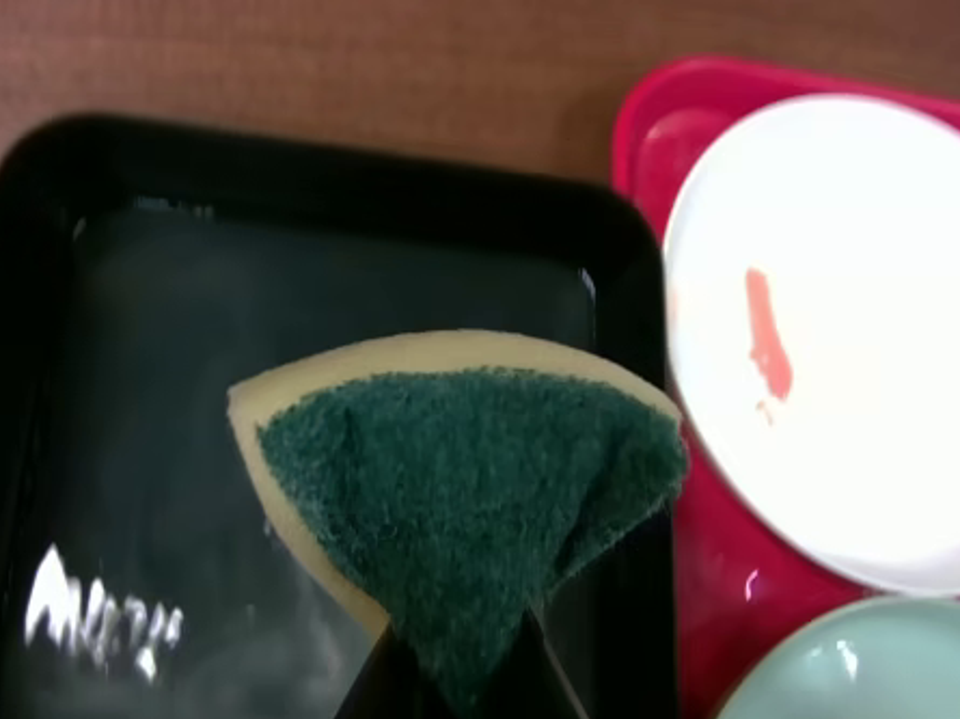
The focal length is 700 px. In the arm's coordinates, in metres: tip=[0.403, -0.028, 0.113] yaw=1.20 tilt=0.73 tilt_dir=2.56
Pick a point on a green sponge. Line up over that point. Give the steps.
Green sponge: pixel (467, 476)
Where the gripper would land: (461, 638)
Error right in the image ≈ -0.004 m
Error up in the image ≈ 0.019 m
Image right, in the arm's axes = (cos(yaw), sin(yaw)) = (cos(1.20), sin(1.20)) = (0.362, 0.932)
Image up, in the arm's axes = (-sin(yaw), cos(yaw)) = (-0.932, 0.362)
Move = error right × image right + error up × image up = -0.004 × (0.362, 0.932) + 0.019 × (-0.932, 0.362) = (-0.019, 0.003) m
Target = tip + move = (0.403, -0.028) + (-0.019, 0.003) = (0.384, -0.025) m
Distance to move = √((-0.019)² + 0.003²) = 0.019 m
Lined up to begin with (within 0.02 m)? 0.019 < 0.02, so yes
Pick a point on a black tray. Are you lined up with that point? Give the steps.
Black tray: pixel (59, 435)
Where the gripper would land: (461, 638)
Error right in the image ≈ -0.098 m
Error up in the image ≈ 0.048 m
Image right, in the arm's axes = (cos(yaw), sin(yaw)) = (cos(1.20), sin(1.20)) = (0.362, 0.932)
Image up, in the arm's axes = (-sin(yaw), cos(yaw)) = (-0.932, 0.362)
Move = error right × image right + error up × image up = -0.098 × (0.362, 0.932) + 0.048 × (-0.932, 0.362) = (-0.080, -0.074) m
Target = tip + move = (0.403, -0.028) + (-0.080, -0.074) = (0.323, -0.102) m
Distance to move = √((-0.080)² + (-0.074)²) = 0.109 m
Lined up (within 0.02 m)? 0.109 ≥ 0.02, so no
